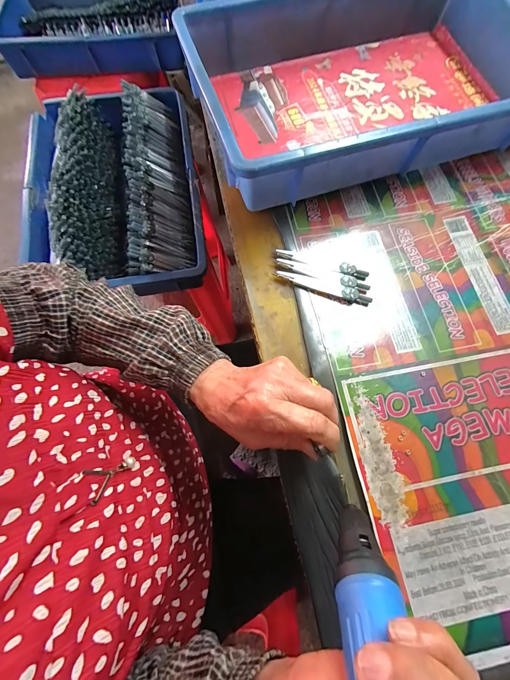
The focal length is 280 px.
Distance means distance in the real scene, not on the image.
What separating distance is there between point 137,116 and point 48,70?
0.436 metres

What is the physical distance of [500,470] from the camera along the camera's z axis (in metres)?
0.264

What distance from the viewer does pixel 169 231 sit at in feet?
1.551

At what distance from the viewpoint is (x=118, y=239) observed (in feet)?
1.675

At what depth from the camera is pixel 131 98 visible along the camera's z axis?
525mm

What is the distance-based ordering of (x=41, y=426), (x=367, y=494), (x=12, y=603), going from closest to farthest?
(x=12, y=603) < (x=41, y=426) < (x=367, y=494)

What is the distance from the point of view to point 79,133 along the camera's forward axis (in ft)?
1.643

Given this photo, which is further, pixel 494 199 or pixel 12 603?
pixel 494 199

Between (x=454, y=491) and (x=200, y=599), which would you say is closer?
(x=454, y=491)

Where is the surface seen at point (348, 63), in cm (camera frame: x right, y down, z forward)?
(14.3, -42.5, 43.1)

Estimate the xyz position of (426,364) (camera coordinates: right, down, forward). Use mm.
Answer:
(180, 26, 295)

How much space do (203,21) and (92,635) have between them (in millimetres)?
628

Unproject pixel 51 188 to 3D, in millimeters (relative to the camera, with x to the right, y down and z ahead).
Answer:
(-322, -240, 445)

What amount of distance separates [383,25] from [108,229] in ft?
1.818

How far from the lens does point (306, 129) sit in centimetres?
39.0

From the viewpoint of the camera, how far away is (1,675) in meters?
0.142

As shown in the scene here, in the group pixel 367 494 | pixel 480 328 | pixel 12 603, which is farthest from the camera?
pixel 480 328

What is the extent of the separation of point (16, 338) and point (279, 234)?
28.9 cm

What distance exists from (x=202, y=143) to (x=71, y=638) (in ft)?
5.061

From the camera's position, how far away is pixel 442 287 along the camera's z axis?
1.063 ft

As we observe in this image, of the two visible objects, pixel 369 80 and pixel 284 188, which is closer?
pixel 284 188

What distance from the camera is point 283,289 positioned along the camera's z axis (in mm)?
322

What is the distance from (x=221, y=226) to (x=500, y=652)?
48.75 inches
